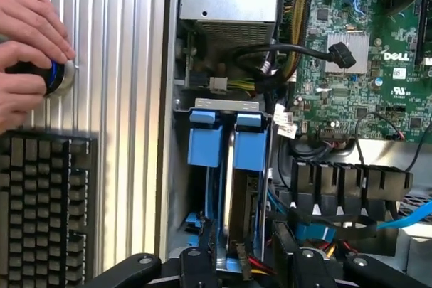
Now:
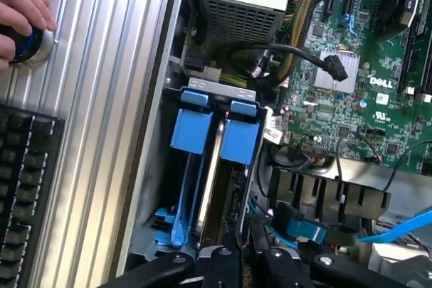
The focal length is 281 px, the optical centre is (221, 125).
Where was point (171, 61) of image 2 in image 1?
[176, 84]
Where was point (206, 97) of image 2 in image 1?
[213, 114]
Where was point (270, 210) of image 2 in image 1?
[292, 204]
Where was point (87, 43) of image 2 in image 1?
[104, 64]
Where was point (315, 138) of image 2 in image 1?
[333, 123]
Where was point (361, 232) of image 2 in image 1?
[386, 214]
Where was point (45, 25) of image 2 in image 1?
[65, 59]
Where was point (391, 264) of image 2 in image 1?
[419, 243]
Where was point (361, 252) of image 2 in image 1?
[387, 234]
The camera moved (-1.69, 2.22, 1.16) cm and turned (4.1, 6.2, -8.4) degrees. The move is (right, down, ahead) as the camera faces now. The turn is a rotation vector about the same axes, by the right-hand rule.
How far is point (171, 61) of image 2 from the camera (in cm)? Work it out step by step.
Same point in image 1: (176, 84)
Lens distortion: small
Corrected for the turn = (176, 84) rotated by (-4.1, -6.2, 8.4) degrees = (150, 95)
Shift in y = 95 - 61 = 34 px
Pixels from centre = 95 - 125 = -30 px
Depth = (focal length * move down - pixels from centre * move ahead) / shift = (281 * 2.22 - (-30) * 1.16) / 34 = (623.82 - (-34.8)) / 34 = 658.62 / 34 = 19.4 cm
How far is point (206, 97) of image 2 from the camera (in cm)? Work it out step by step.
Same point in image 1: (213, 114)
Lens distortion: small
Corrected for the turn = (213, 114) rotated by (-4.1, -6.2, 8.4) degrees = (183, 131)
Shift in y = 131 - 97 = 34 px
Pixels from centre = 131 - 125 = 6 px
Depth = (focal length * move down - pixels from centre * move ahead) / shift = (281 * 2.22 - 6 * 1.16) / 34 = (623.82 - 6.96) / 34 = 616.86 / 34 = 18.1 cm
